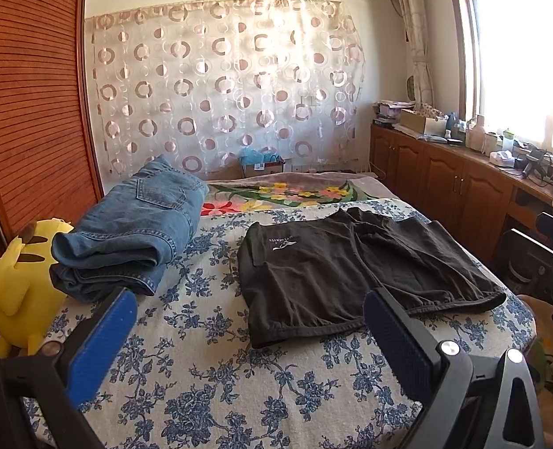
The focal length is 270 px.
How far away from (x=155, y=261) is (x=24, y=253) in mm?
536

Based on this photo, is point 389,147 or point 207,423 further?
point 389,147

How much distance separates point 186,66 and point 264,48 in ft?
2.057

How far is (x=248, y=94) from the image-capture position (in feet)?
6.464

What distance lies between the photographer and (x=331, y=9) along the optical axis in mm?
1713

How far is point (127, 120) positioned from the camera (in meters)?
1.848

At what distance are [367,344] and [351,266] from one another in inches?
5.18

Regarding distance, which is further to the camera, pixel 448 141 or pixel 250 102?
pixel 250 102

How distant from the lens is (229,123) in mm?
2048

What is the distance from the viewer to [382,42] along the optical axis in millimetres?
1912

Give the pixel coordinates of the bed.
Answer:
(209, 395)

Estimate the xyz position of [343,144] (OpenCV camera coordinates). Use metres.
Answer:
(0.596, -0.688, 2.260)

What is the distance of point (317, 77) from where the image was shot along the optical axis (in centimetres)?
197.1

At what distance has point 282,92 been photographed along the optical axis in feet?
6.577

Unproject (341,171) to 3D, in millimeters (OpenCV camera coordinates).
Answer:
(586, -466, 2341)

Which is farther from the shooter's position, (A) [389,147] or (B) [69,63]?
(A) [389,147]

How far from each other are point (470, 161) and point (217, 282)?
1536 millimetres

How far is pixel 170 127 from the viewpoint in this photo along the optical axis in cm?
195.7
